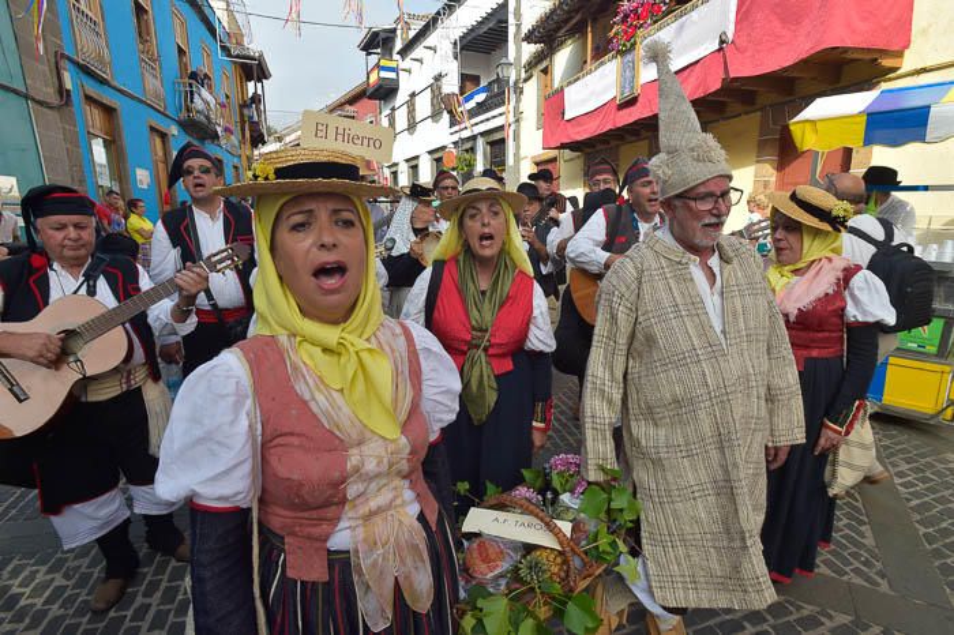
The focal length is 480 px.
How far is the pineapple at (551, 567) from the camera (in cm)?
155.6
